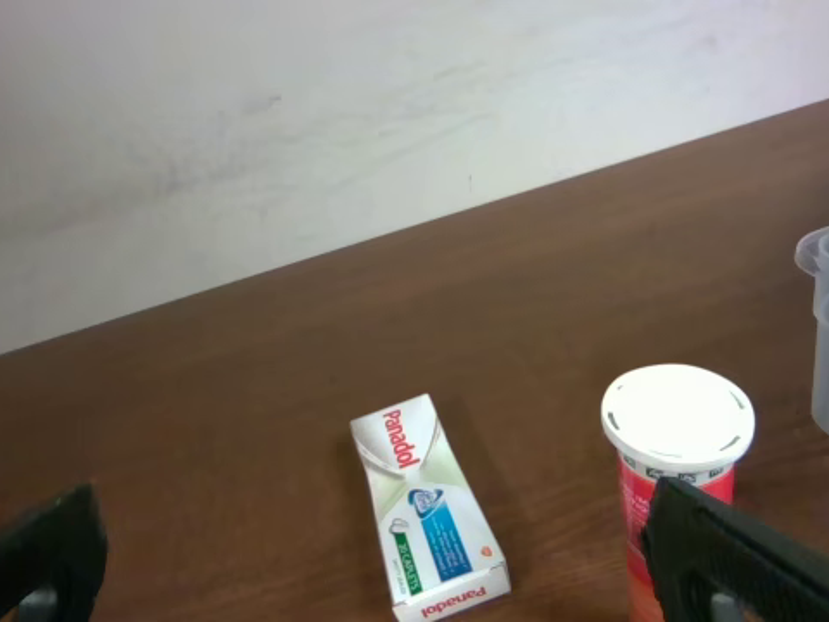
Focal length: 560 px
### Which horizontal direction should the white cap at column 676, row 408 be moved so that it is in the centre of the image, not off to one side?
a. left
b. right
a.

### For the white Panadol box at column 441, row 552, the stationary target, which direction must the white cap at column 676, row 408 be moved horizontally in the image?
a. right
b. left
b.

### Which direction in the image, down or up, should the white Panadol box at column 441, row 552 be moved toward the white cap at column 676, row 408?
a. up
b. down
a.

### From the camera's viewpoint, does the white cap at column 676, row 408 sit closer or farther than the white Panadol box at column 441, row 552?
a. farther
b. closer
b.

